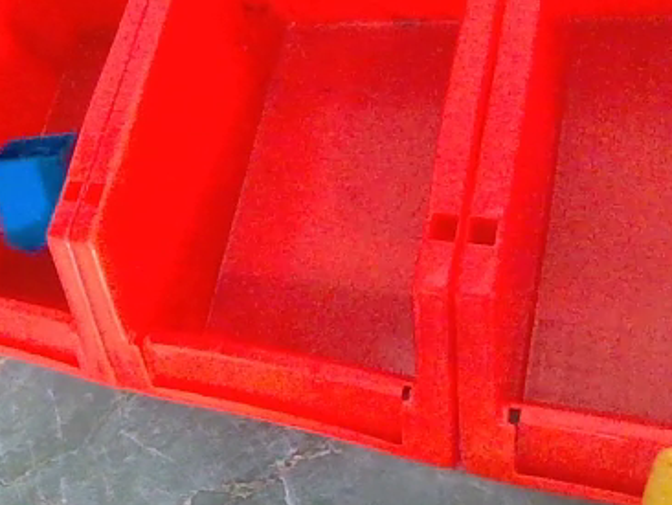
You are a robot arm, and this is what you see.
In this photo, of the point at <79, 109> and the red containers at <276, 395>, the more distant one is the point at <79, 109>.
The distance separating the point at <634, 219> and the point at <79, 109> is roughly 25.1 centimetres.
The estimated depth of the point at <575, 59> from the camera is 26.5 centimetres.
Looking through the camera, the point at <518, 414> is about 19.5 centimetres away.
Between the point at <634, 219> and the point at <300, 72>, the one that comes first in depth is the point at <634, 219>.
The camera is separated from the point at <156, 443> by 27.7 centimetres.
